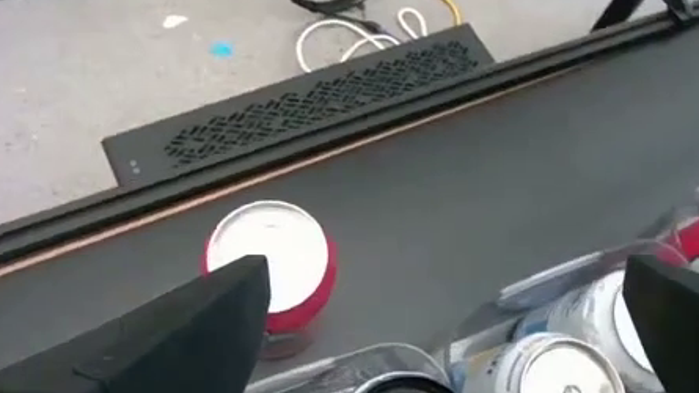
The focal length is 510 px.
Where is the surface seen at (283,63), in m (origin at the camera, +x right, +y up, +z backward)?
(-0.184, 0.380, -1.482)

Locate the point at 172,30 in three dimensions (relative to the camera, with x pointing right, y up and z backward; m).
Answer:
(-0.493, 0.467, -1.489)

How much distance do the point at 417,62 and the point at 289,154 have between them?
2.001 feet

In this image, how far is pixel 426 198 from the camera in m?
0.411

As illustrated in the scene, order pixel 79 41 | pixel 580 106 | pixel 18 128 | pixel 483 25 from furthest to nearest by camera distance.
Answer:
pixel 483 25, pixel 79 41, pixel 18 128, pixel 580 106

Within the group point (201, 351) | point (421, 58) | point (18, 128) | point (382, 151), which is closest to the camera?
point (201, 351)

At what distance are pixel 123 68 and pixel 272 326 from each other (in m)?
1.368

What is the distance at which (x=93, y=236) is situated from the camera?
1.200ft

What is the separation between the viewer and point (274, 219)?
0.251m

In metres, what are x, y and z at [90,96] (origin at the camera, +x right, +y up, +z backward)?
(-0.654, 0.255, -1.374)

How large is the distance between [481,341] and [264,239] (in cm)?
13.5

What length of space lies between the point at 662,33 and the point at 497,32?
1.178 meters

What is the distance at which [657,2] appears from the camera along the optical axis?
0.544 m

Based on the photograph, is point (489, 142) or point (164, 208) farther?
point (489, 142)

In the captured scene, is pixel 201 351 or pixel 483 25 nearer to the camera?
pixel 201 351

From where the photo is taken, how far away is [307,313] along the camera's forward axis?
0.246m

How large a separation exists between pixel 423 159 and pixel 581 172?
0.145 metres

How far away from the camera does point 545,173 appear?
0.430m

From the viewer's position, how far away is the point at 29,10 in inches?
57.77

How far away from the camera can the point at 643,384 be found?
24.0 centimetres

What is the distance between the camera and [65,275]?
0.356 meters

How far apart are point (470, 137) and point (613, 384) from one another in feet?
0.824

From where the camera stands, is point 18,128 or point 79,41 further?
point 79,41
